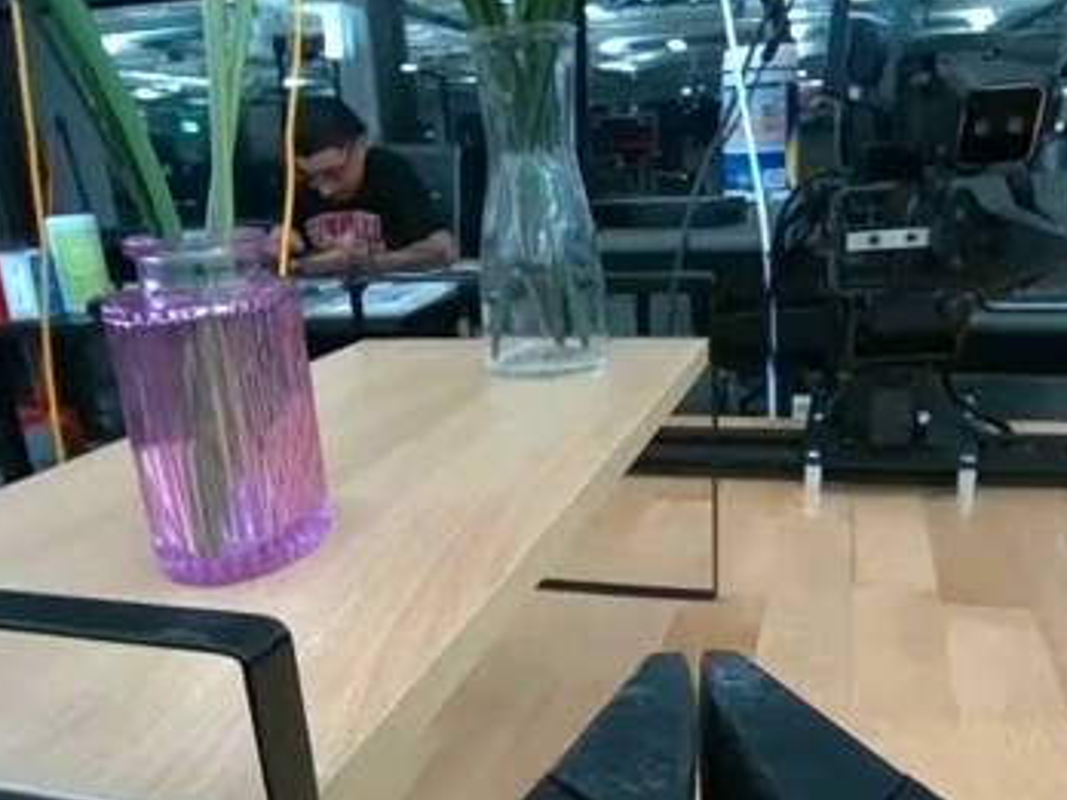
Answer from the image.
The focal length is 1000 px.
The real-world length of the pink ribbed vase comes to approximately 0.082 meters.
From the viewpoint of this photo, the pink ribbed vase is 0.224 meters away.
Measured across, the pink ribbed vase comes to 0.045 meters.
